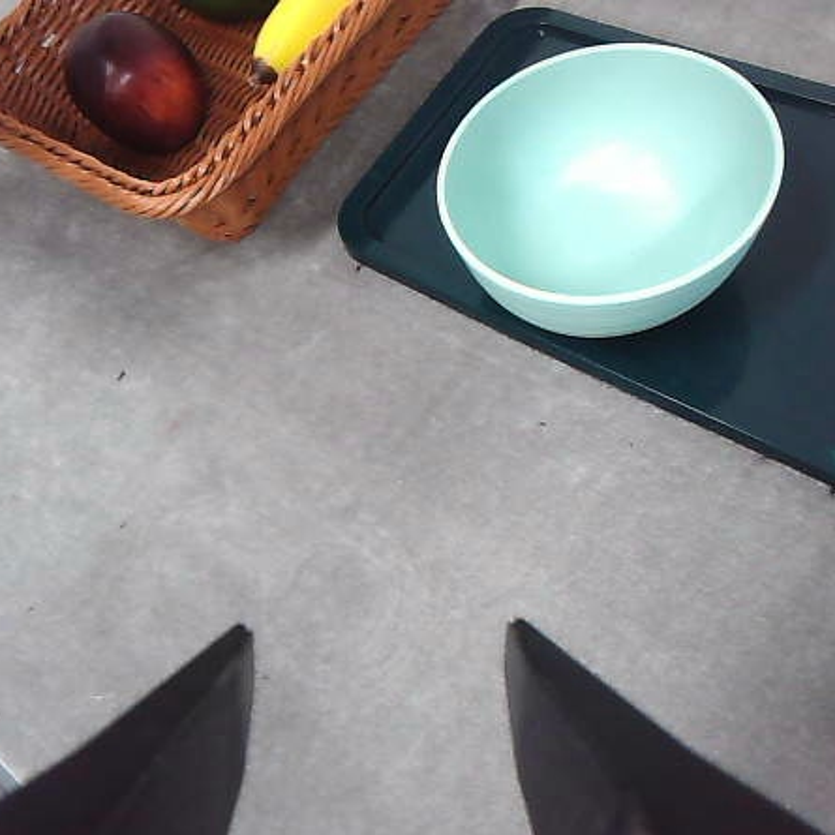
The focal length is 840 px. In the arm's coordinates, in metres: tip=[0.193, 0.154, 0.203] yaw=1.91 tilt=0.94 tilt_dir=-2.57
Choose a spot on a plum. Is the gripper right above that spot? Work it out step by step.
Plum: at (136, 79)
Spot straight below the gripper: (542, 813)
Offset right in the image ≈ -0.149 m
Offset up in the image ≈ 0.314 m
Image right, in the arm's axes = (cos(yaw), sin(yaw)) = (cos(1.91), sin(1.91)) = (-0.333, 0.943)
Image up, in the arm's axes = (-sin(yaw), cos(yaw)) = (-0.943, -0.333)
Move = offset right * image right + offset up * image up = -0.149 * (-0.333, 0.943) + 0.314 * (-0.943, -0.333) = (-0.246, -0.245) m
New position = tip + move = (0.193, 0.154) + (-0.246, -0.245) = (-0.053, -0.091) m
Length of the move = sqrt((-0.246)^2 + (-0.245)^2) = 0.347 m
Lined up (within 0.02 m)? 0.347 >= 0.02, so no
